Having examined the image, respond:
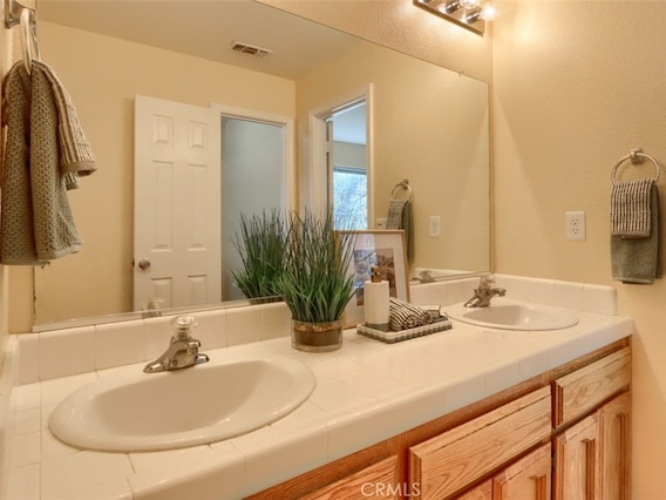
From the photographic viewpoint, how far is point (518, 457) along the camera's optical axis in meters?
0.99

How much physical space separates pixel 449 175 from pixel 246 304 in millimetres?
1102

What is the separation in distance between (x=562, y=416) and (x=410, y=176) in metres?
0.99

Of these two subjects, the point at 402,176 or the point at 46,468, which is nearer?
the point at 46,468

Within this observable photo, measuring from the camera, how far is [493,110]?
6.09 feet

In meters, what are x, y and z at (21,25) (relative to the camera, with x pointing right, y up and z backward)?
(-0.57, 0.41, -0.73)

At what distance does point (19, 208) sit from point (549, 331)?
136 cm

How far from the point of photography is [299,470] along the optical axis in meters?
0.63

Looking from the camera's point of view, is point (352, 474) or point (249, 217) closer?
point (352, 474)

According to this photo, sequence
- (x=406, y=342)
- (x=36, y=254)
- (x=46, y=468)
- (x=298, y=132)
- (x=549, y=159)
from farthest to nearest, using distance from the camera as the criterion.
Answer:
(x=549, y=159), (x=298, y=132), (x=406, y=342), (x=36, y=254), (x=46, y=468)

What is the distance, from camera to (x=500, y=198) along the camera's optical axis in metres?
1.84

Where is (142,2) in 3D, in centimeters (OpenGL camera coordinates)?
(-51, 66, -107)

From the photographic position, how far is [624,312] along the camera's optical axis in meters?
1.43

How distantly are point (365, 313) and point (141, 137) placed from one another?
811 millimetres

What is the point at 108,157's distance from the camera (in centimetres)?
102

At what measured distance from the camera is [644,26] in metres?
1.36

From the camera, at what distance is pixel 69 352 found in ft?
3.02

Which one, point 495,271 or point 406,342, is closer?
point 406,342

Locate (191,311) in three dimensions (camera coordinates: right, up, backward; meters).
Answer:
(-0.39, -0.17, -1.10)

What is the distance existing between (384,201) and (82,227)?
1.02 meters

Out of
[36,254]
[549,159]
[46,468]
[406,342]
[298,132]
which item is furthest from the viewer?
[549,159]

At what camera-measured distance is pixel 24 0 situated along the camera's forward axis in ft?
3.03

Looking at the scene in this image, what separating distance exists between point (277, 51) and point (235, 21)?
0.15 metres
